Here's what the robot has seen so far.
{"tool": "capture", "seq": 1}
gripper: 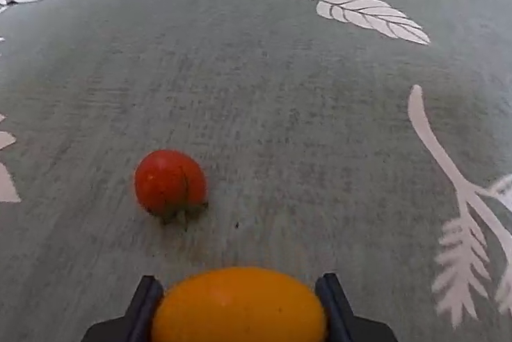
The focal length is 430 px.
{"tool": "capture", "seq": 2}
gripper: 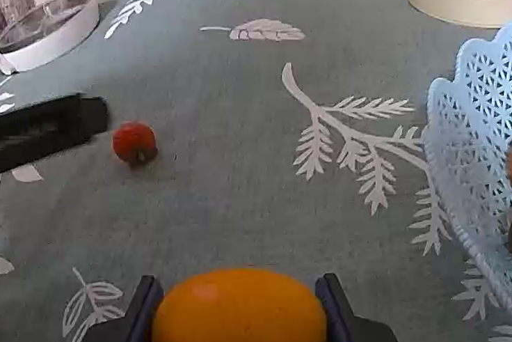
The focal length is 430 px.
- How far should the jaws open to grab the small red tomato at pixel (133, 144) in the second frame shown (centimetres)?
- ~2.8 cm
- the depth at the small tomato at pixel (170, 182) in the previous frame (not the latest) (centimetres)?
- ~15.3 cm
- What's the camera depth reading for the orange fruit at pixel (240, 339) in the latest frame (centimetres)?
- ~9.0 cm
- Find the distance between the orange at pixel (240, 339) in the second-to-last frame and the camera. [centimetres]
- ~9.0 cm
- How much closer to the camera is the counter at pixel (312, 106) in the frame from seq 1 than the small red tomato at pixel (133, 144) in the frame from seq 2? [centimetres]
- 6.6 cm
